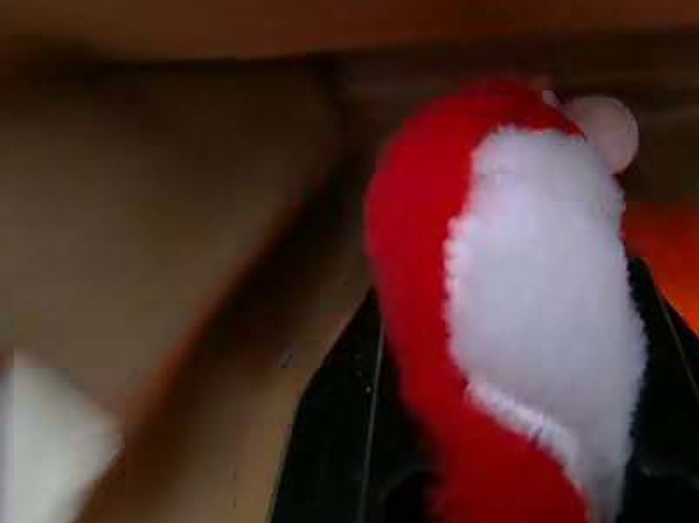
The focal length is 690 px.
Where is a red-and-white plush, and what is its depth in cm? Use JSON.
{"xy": [515, 331], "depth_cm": 5.6}
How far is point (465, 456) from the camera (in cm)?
5.6
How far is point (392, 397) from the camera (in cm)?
6.0
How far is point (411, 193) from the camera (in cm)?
6.3
